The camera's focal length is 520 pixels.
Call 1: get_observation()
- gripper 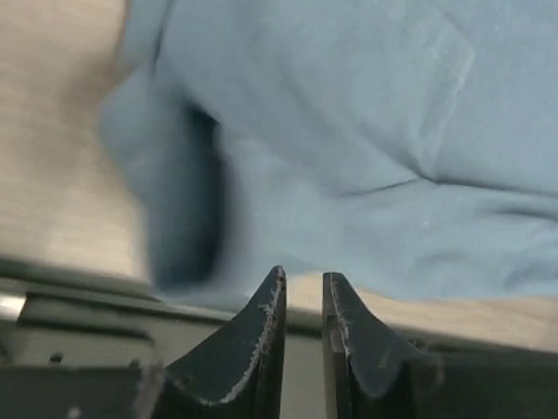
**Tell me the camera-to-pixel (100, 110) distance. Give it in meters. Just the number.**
0.253

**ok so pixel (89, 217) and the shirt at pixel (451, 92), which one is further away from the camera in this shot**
shirt at pixel (451, 92)

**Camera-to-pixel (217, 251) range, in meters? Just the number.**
0.302

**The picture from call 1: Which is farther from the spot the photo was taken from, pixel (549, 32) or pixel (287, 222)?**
pixel (549, 32)

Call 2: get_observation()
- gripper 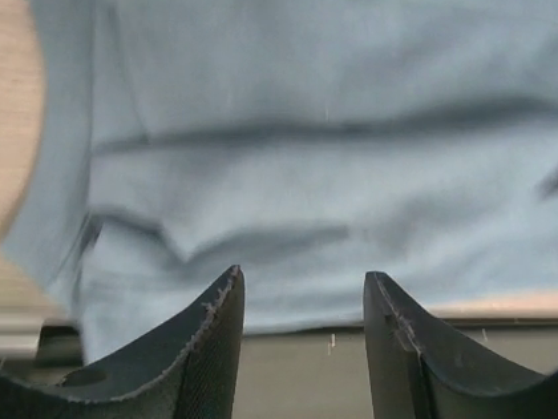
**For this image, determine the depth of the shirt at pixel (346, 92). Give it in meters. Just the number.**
0.213

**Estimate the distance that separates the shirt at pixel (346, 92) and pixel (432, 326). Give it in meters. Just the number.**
0.136

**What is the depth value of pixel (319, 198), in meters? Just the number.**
0.242

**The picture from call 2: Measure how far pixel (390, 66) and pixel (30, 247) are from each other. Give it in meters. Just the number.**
0.169

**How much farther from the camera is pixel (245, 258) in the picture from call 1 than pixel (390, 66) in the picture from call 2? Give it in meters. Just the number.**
0.102

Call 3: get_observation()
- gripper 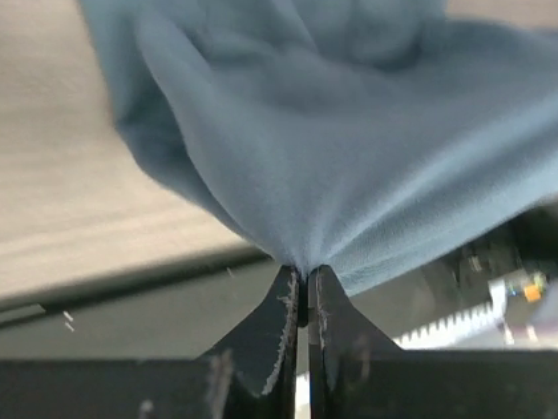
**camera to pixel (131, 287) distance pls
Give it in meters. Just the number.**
0.345

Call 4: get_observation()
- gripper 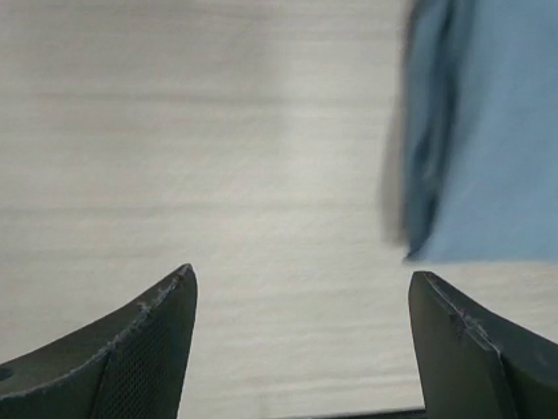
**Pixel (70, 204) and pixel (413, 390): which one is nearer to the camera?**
pixel (70, 204)

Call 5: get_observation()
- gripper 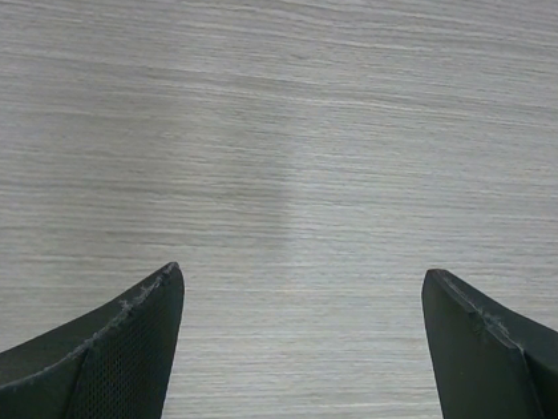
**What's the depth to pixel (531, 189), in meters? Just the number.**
0.342

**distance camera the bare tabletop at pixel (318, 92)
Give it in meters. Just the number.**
0.317

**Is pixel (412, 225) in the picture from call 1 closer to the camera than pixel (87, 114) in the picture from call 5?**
no

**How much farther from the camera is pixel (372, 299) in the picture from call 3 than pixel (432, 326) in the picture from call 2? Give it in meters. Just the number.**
0.342

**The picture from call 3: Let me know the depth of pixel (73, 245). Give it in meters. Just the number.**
0.323

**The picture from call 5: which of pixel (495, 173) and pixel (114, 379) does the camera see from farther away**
pixel (495, 173)

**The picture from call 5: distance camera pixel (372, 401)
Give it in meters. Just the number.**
0.339

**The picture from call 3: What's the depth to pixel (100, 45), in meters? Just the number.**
0.305

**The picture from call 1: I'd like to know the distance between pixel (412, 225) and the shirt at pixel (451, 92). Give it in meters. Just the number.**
0.096

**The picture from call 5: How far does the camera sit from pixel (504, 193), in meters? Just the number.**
0.339

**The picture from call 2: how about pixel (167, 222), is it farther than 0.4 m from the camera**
no

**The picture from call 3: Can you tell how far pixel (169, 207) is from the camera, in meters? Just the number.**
0.344

